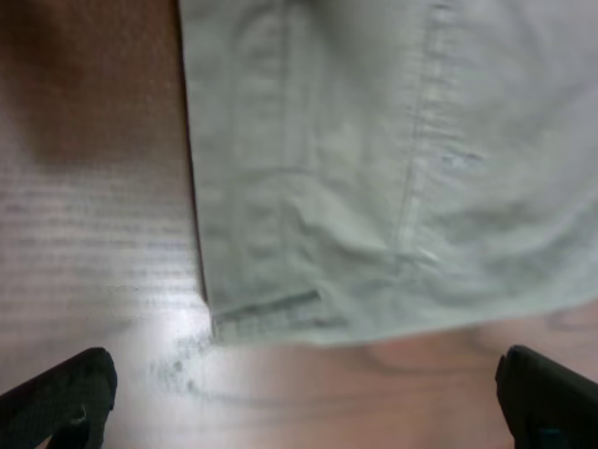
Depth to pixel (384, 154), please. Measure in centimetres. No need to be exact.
20 cm
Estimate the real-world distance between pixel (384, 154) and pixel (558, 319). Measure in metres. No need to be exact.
0.25 m
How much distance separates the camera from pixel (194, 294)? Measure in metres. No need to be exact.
0.19 m
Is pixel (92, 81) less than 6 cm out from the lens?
no
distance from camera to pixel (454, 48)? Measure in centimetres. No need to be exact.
20 cm
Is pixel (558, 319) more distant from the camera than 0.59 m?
no
